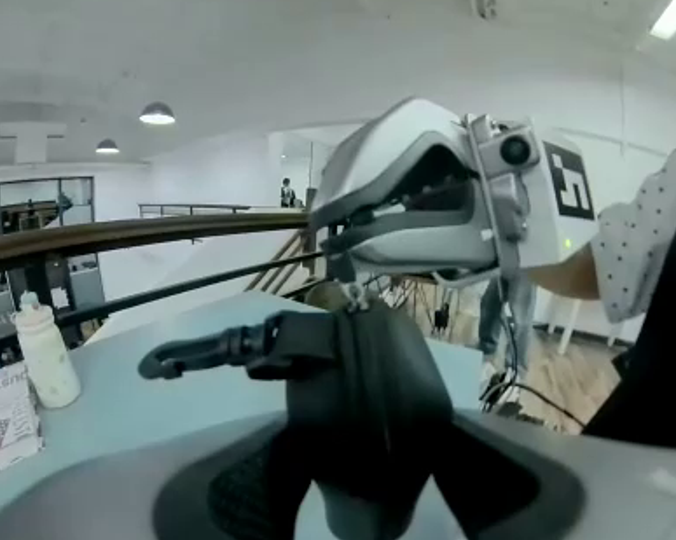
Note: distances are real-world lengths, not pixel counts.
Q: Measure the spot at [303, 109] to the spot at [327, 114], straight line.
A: 1.4 ft
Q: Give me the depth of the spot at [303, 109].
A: 11.3 ft
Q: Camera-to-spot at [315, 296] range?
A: 4.5 ft
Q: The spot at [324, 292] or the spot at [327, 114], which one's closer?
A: the spot at [324, 292]
